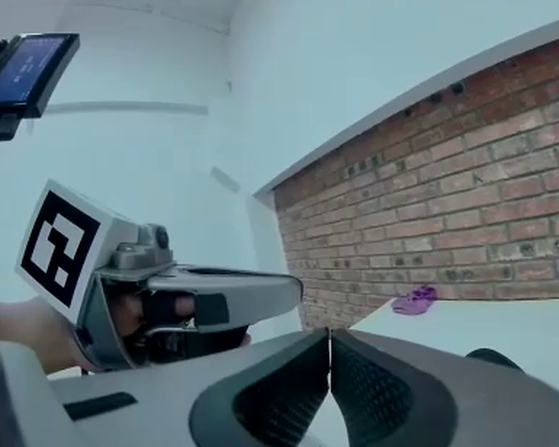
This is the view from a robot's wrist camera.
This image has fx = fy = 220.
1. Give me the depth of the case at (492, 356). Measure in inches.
9.2 inches
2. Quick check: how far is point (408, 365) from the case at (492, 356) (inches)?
16.1 inches
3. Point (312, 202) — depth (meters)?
1.183 meters
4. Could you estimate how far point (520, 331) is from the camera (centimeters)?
28.4 centimeters
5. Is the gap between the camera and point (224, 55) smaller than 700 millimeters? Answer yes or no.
no
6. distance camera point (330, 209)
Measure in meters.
1.065 meters
